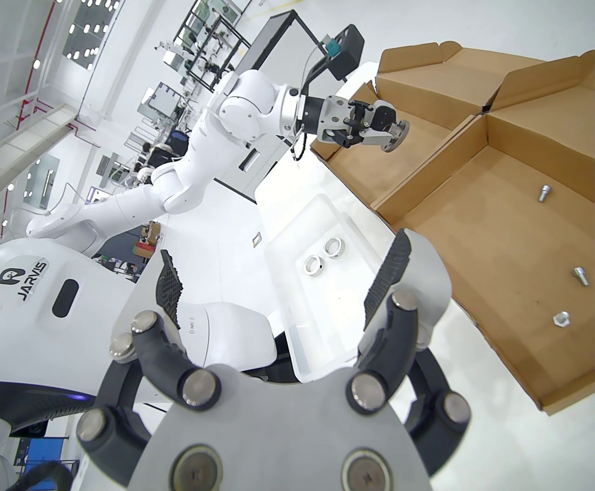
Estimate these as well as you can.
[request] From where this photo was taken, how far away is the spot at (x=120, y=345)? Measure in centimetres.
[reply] It's about 7.5 cm away.
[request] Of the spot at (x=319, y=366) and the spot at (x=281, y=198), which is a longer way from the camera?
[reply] The spot at (x=281, y=198), by depth.
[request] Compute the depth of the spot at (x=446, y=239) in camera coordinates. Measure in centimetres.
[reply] The camera is 34.1 cm from the spot at (x=446, y=239).
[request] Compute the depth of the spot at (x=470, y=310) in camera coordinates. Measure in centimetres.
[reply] Roughly 28.5 cm from the viewpoint.
